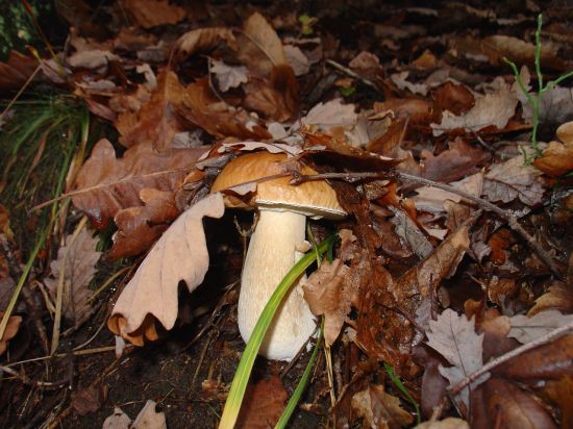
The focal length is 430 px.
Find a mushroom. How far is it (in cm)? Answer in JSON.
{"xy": [276, 246], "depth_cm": 28.5}
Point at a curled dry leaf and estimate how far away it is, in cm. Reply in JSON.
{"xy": [166, 273], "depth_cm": 23.1}
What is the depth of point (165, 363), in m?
0.291
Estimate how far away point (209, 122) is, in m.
0.360
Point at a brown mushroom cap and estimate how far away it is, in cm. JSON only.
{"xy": [280, 186], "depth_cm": 25.2}
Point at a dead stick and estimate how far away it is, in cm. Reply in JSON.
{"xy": [445, 187], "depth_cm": 25.1}
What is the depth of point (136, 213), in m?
0.268
